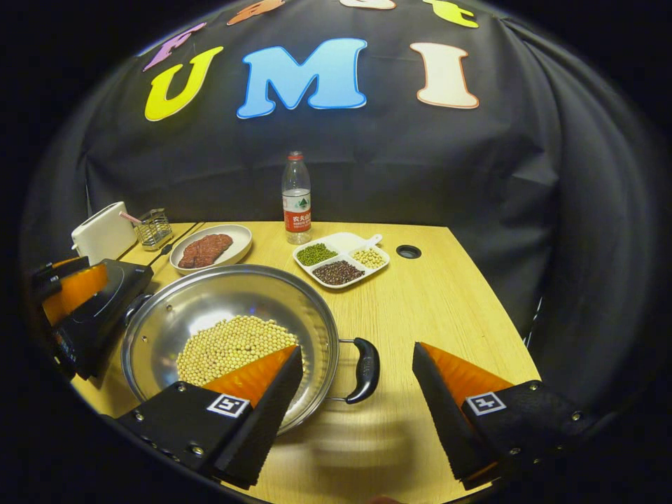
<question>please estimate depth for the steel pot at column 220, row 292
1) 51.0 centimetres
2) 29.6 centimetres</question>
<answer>2) 29.6 centimetres</answer>
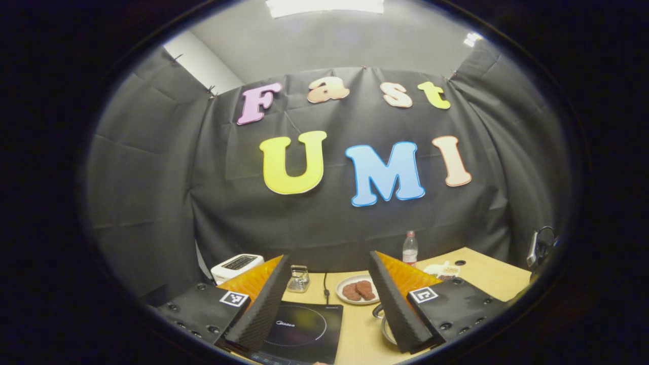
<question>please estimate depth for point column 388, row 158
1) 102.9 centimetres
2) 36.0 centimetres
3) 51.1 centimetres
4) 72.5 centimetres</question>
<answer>4) 72.5 centimetres</answer>
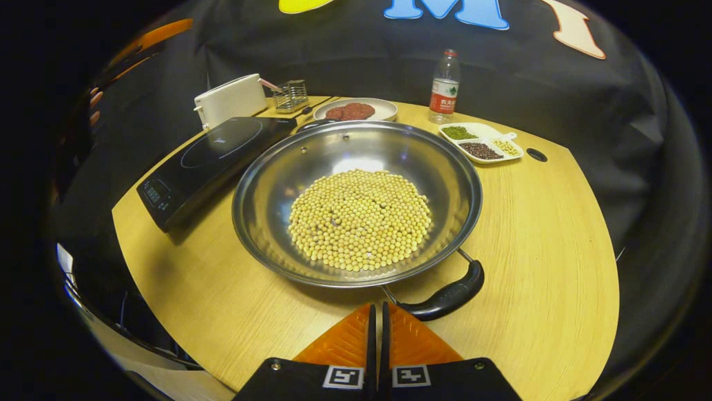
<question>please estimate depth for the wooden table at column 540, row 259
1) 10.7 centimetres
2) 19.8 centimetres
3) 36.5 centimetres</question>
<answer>2) 19.8 centimetres</answer>
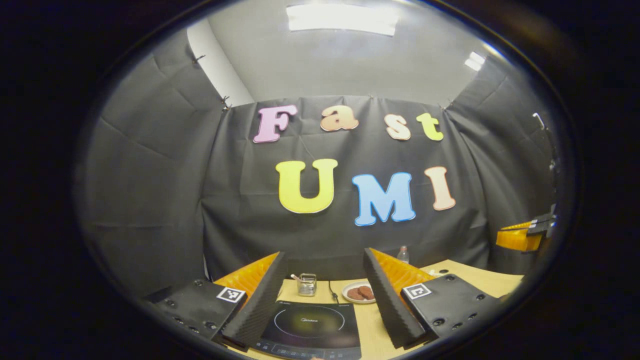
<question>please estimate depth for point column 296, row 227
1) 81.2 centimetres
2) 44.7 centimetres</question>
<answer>1) 81.2 centimetres</answer>
